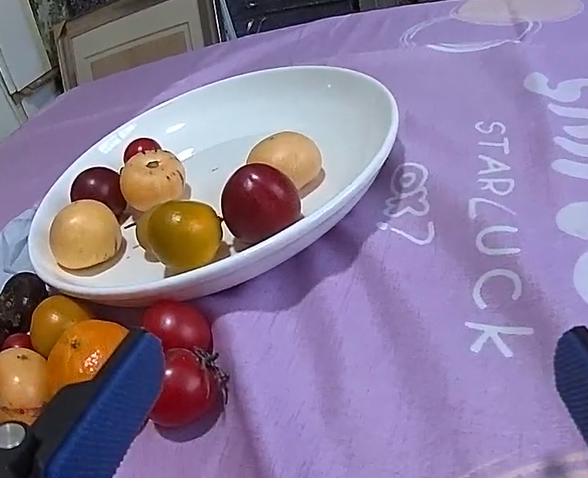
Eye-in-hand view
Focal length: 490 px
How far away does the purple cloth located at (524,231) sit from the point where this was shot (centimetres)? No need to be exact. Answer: 22
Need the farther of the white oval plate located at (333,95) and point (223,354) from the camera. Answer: white oval plate located at (333,95)
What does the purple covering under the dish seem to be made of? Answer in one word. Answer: Fabric
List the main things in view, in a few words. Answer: Fruit, tomatoes, white dish, purple cloth, gripper fingers
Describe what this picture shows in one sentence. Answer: A gripper with blue fingers is over a purple cloth with white lettering, near a white dish holding small round fruits, with more fruit and red tomatoes beside it.
